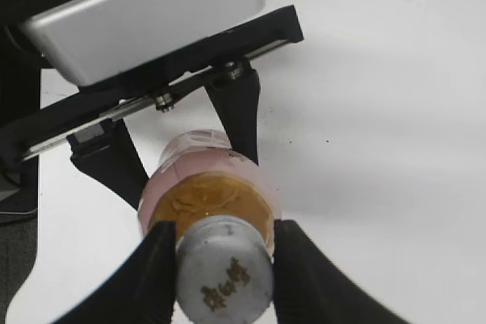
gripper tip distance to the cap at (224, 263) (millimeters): 18
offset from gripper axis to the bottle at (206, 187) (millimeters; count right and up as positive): (-7, +10)
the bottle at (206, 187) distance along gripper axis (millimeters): 23
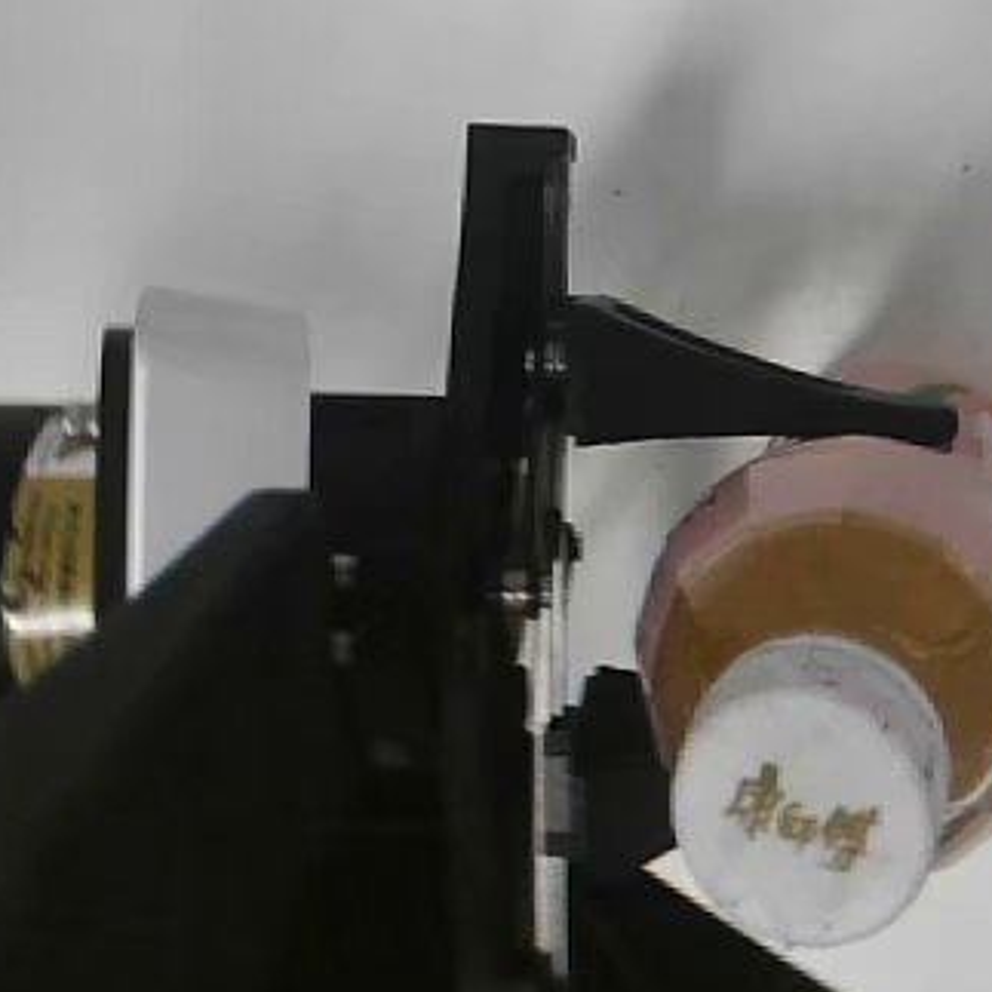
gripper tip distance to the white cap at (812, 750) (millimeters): 42
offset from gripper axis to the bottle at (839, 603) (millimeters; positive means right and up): (+20, -42)
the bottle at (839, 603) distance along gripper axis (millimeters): 55
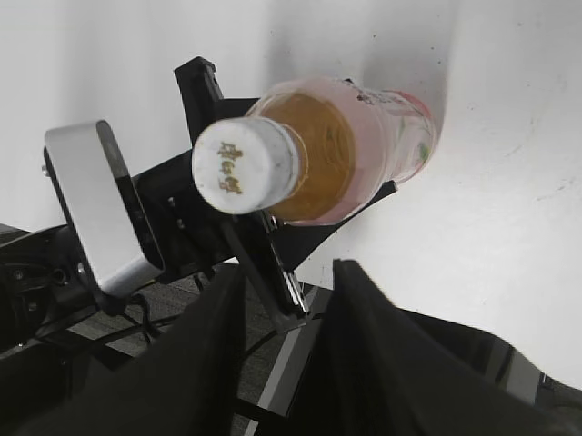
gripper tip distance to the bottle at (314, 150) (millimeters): 48
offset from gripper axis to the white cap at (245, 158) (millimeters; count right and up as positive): (-11, +33)
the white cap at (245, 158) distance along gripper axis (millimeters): 17
